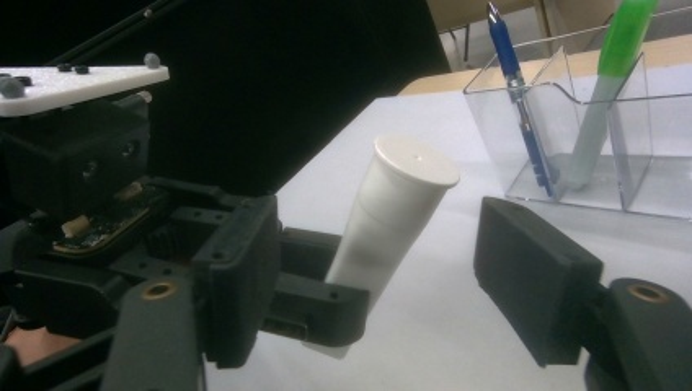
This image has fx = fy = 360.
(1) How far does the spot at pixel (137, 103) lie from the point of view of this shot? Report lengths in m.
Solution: Approx. 0.147 metres
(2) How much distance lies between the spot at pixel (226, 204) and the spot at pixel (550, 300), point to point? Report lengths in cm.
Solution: Approx. 13.8 centimetres
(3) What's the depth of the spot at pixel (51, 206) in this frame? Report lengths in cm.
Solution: Approx. 11.7 centimetres
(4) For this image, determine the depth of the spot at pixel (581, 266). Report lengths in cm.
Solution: Approx. 6.6 centimetres
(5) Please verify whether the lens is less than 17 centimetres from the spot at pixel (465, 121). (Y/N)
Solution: N
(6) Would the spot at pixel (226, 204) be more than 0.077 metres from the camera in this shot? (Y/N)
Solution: Y
